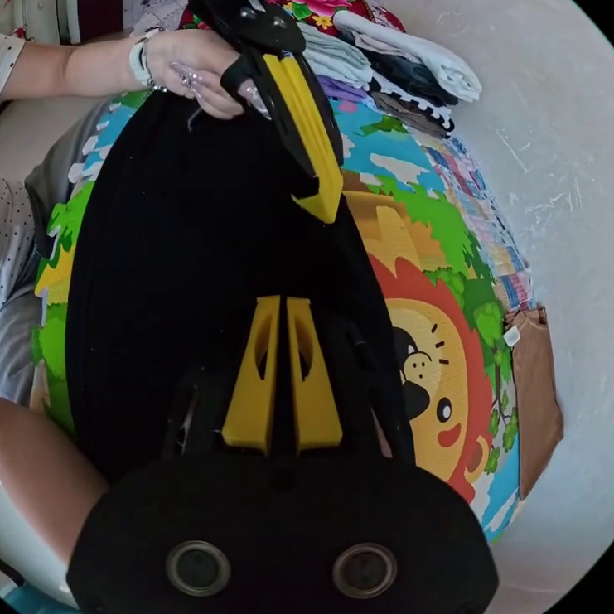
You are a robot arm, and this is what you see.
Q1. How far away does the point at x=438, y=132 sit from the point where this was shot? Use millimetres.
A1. ~636 millimetres

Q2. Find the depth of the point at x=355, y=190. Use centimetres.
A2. ~36.7 centimetres

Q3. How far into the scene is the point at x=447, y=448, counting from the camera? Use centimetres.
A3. ~27.3 centimetres

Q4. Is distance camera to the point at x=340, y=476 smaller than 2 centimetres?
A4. No

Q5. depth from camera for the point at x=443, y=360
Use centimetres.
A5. ~31.5 centimetres

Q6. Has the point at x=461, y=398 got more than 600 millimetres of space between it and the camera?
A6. No

